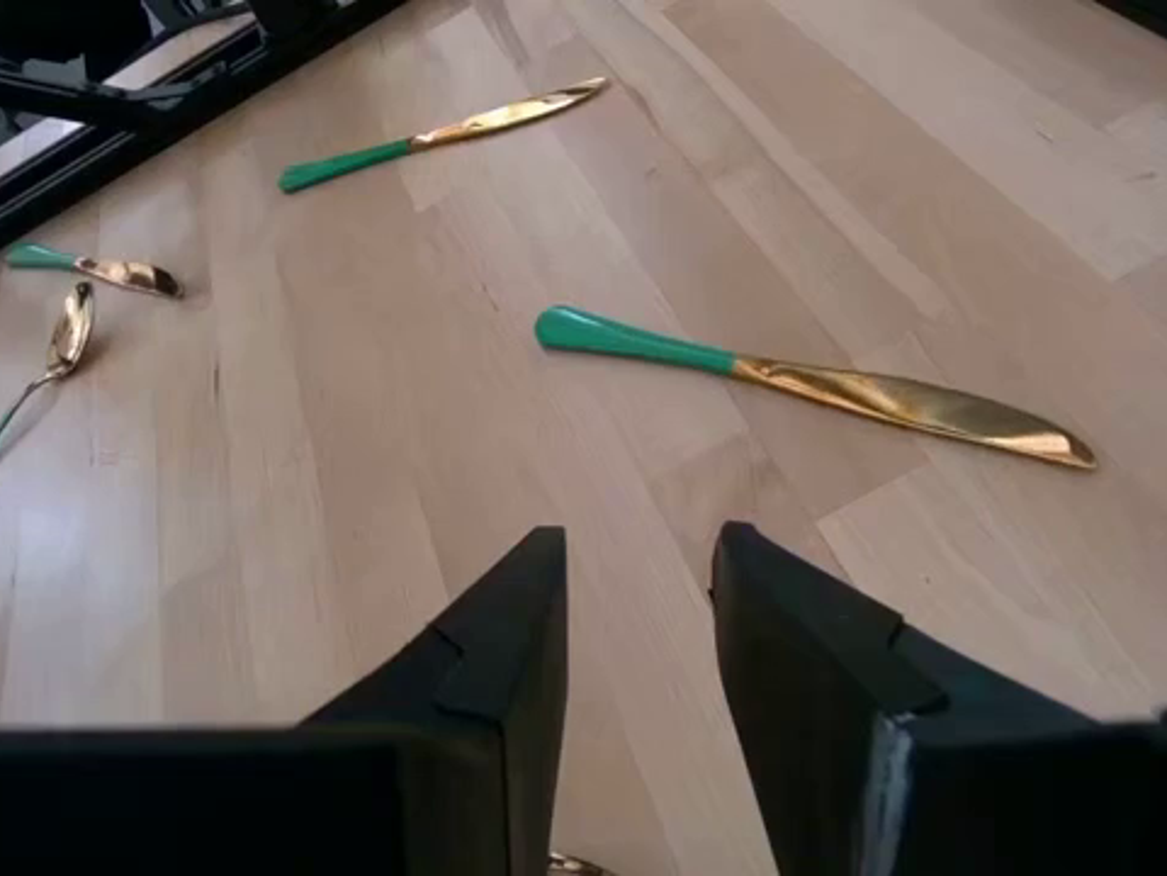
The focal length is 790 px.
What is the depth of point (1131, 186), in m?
0.31
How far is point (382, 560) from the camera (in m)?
0.34
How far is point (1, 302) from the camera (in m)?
0.60
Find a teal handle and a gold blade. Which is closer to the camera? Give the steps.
Teal handle: pixel (570, 329), depth: about 36.7 cm
Gold blade: pixel (920, 405), depth: about 29.0 cm
Compare the depths: 29.0 < 36.7
Answer: gold blade
